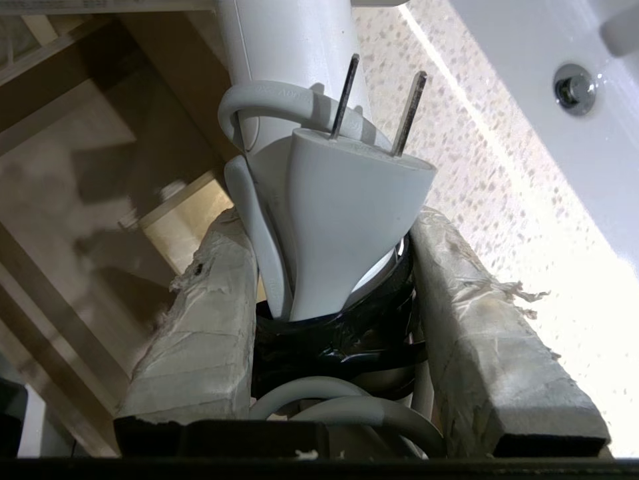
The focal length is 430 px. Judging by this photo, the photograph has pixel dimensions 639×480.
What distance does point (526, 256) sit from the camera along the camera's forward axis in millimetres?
256

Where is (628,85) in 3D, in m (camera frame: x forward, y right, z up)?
(0.465, 0.323, 0.161)

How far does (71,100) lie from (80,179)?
12.3cm

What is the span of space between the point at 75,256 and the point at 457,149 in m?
0.611

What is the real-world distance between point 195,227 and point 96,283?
17.5 centimetres

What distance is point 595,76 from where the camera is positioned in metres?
0.457

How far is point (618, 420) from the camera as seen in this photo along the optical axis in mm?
271

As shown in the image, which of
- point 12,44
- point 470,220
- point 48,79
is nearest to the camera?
point 470,220

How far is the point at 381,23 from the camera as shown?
9.27 inches

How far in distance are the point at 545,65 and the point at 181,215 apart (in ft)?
1.759

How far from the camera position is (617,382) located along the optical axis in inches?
10.67

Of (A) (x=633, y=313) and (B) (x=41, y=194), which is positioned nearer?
(A) (x=633, y=313)

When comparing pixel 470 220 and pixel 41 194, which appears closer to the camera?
pixel 470 220

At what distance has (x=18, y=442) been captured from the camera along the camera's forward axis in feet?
2.144

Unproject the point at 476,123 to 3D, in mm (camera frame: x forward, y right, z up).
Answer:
(250, 89, 67)

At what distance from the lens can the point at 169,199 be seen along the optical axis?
66.2 cm

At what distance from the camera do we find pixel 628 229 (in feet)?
1.482

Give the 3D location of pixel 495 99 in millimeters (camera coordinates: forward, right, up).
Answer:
(257, 103, 82)

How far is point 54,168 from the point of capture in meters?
0.639

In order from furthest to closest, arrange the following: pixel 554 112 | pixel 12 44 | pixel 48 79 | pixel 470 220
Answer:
pixel 12 44 → pixel 48 79 → pixel 554 112 → pixel 470 220

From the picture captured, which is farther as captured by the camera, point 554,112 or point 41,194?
point 41,194

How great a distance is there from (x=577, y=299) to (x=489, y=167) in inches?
3.82

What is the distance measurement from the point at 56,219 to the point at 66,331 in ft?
0.575
